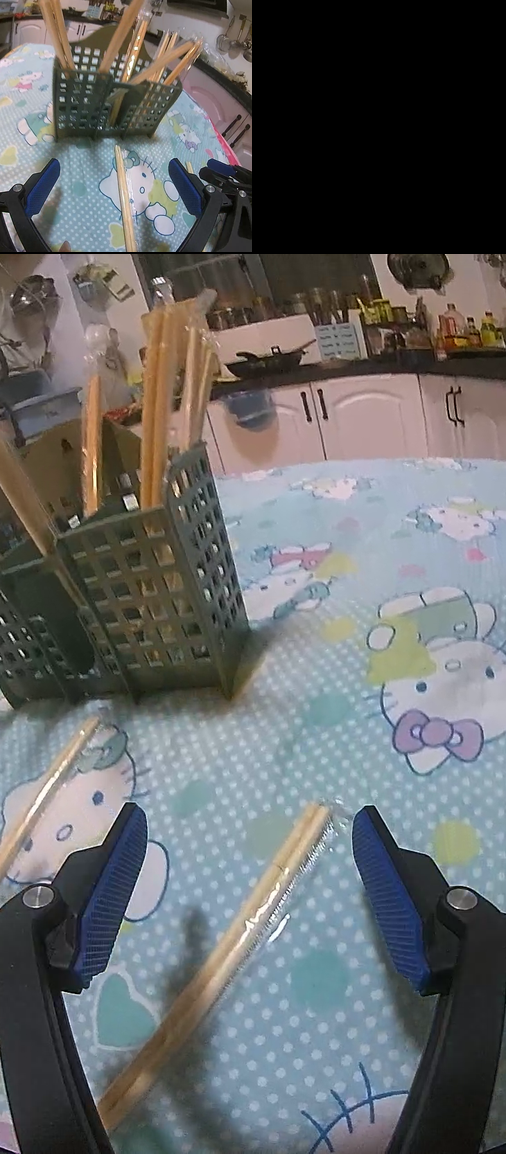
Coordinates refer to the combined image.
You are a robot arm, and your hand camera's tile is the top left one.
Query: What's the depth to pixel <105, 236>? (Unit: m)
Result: 0.106 metres
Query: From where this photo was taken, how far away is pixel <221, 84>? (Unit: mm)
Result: 458 millimetres
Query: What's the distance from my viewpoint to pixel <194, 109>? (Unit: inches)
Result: 17.5 inches
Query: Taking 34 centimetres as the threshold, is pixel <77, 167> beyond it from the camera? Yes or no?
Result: No
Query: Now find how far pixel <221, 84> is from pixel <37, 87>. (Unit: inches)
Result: 25.9 inches
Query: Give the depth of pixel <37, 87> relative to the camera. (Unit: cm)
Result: 23.6 centimetres
